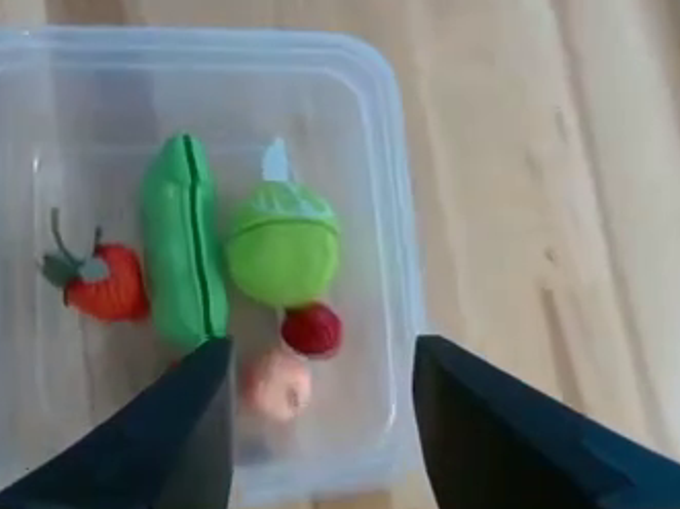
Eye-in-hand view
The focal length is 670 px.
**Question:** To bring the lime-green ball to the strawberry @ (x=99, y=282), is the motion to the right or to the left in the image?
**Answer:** left

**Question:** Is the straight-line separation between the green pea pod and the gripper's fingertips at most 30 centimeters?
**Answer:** yes

